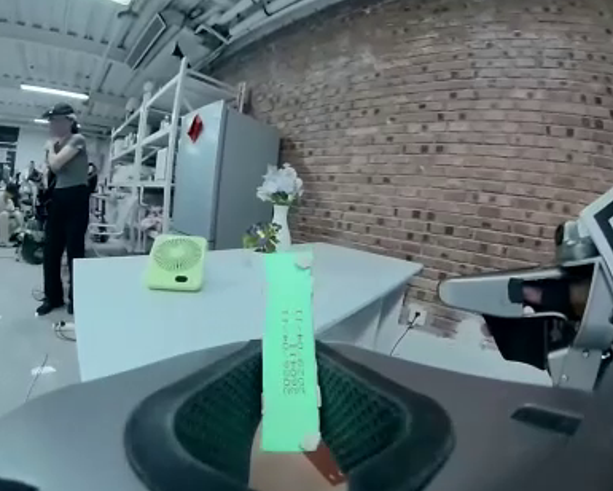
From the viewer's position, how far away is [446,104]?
1.050 m

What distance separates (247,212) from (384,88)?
115.3 centimetres

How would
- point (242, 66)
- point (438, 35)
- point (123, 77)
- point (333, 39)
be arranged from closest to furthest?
point (438, 35), point (333, 39), point (242, 66), point (123, 77)

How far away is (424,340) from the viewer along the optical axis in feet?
4.101

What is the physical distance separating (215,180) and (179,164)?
0.462 metres

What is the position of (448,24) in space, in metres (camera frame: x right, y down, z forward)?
(0.836, -1.199, 0.935)

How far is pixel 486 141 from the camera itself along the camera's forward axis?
38.29 inches

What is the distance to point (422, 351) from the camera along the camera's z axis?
49.46 inches

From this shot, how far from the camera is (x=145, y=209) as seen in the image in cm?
193.4

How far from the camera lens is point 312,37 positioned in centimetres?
144.6

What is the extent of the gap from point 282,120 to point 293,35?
764 mm

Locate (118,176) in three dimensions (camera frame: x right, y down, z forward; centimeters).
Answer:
(-233.4, -82.6, 240.1)

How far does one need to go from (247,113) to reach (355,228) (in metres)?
1.430

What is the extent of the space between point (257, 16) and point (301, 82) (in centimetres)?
73.6

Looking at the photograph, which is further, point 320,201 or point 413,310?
point 320,201

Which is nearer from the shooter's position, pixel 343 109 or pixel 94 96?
pixel 343 109

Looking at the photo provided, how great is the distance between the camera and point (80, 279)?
17.26 inches

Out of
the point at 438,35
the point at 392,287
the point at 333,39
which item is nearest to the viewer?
the point at 392,287

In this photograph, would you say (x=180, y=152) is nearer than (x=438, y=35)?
No

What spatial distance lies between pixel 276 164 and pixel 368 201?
2.366 ft

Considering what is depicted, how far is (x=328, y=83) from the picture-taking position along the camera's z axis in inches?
56.26

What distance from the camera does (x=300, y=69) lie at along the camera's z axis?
154.5 cm

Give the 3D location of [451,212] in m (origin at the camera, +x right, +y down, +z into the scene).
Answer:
(0.731, -0.151, 1.125)
